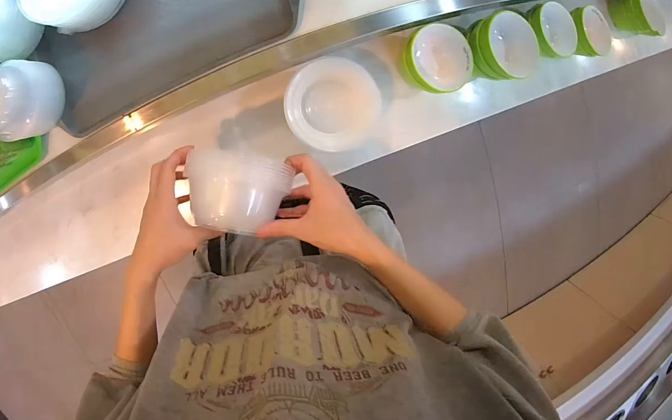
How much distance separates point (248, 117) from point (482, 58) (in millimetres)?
416

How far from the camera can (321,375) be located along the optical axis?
285mm

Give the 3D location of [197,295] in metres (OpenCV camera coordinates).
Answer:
(-0.177, 0.113, 0.417)

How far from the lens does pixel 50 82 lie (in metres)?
0.32

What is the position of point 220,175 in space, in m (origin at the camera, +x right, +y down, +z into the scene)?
(-0.134, -0.041, 0.390)

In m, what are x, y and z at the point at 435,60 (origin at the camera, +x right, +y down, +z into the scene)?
(0.176, -0.245, 0.528)

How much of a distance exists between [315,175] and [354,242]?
0.09 metres

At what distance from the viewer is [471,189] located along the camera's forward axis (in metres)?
1.69

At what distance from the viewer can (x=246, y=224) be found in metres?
0.40

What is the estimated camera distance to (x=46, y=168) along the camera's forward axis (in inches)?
21.13

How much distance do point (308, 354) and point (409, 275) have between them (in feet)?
0.52

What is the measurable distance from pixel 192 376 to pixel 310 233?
8.09 inches

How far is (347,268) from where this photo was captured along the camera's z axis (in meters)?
0.44

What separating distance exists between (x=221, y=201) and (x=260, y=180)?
0.174 feet

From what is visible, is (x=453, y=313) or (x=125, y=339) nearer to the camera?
(x=125, y=339)

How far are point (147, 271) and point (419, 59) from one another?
0.52 metres

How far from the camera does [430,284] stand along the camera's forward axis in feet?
1.33

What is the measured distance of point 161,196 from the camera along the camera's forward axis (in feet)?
1.21

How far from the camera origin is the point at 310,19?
418mm
